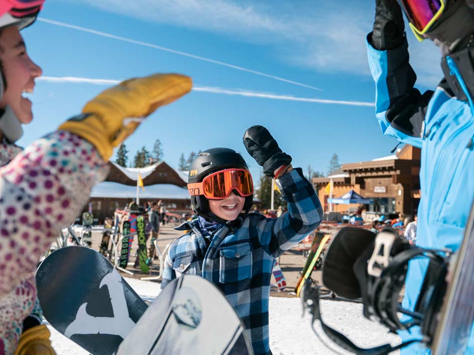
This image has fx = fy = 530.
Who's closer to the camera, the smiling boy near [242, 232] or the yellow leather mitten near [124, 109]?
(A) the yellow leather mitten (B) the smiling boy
(A)
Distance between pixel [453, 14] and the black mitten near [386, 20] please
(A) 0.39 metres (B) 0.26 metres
(B)
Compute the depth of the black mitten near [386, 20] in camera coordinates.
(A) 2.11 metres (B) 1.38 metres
(B)
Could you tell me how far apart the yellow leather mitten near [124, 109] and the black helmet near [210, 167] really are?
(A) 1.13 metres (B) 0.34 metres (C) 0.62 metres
(A)
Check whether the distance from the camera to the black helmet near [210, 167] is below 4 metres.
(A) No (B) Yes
(B)
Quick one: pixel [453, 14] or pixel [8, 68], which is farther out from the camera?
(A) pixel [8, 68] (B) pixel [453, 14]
(B)
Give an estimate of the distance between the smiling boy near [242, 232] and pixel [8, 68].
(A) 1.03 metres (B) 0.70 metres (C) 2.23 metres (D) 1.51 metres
(A)
